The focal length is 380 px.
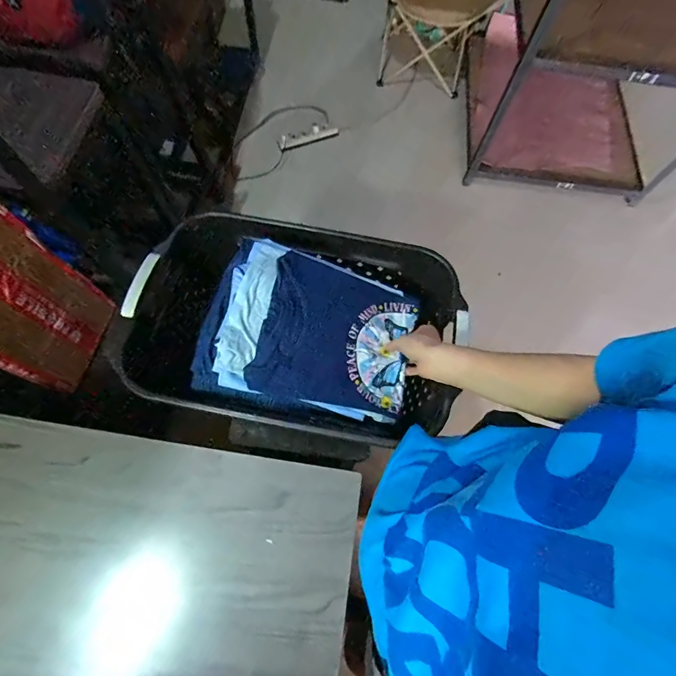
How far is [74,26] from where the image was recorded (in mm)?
1219

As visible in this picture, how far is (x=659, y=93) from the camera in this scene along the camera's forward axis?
1.367m

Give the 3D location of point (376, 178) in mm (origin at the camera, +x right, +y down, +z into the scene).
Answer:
(202, -845, 1999)

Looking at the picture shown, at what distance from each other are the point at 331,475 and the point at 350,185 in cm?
175.7

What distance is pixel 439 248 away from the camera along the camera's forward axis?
2.061m

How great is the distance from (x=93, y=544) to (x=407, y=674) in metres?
0.435

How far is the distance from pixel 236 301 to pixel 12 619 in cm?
49.6

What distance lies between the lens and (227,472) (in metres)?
0.555

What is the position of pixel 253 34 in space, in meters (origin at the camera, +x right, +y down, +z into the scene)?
(-0.392, -1.411, 1.755)

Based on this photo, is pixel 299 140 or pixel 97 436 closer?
pixel 97 436

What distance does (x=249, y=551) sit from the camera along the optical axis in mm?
521

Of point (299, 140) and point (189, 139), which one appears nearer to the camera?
point (189, 139)

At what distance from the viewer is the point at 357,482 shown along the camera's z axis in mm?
551

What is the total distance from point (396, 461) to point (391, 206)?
1.742m

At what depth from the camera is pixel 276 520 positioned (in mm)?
534

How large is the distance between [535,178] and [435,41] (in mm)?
954

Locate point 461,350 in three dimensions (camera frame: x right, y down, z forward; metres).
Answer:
(0.168, 0.017, 0.516)

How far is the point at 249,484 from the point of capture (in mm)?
552

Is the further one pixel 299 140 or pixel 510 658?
pixel 299 140

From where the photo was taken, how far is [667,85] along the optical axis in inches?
52.64

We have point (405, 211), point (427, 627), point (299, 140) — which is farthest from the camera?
point (405, 211)

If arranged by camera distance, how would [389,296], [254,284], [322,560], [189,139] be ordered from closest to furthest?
[322,560], [254,284], [389,296], [189,139]

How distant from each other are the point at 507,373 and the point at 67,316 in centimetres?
75.6
